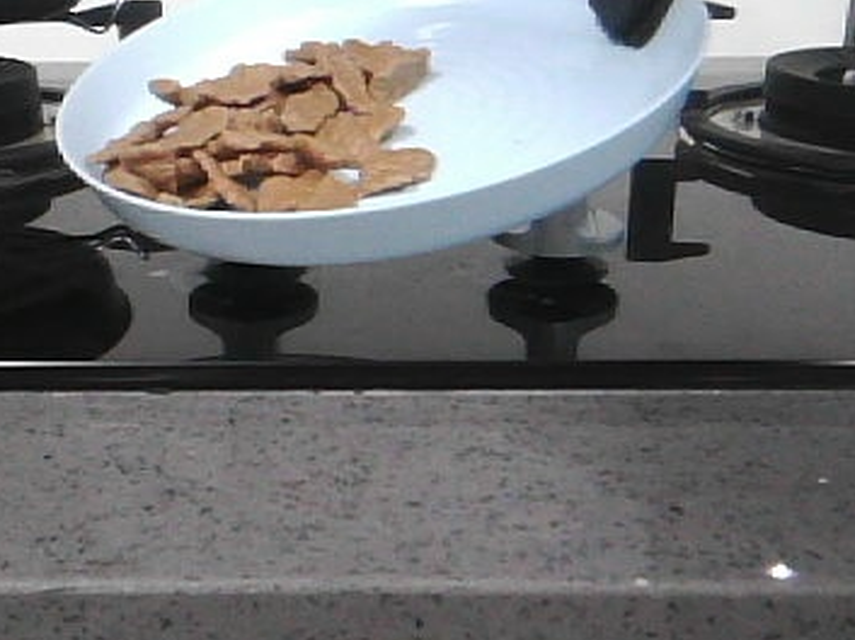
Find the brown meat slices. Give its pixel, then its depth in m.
(316, 129), 0.330 m
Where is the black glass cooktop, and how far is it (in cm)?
(766, 246), 82.8 cm
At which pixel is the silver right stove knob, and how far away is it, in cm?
(563, 233), 34.6 cm
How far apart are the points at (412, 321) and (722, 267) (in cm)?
22.0
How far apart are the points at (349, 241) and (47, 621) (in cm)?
10.7
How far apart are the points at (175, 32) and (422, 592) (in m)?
0.236
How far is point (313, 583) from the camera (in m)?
0.234
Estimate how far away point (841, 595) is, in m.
0.231
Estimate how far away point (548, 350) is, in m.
0.361
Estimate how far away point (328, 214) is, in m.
0.268
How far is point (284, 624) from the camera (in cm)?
23.6
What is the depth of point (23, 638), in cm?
23.9
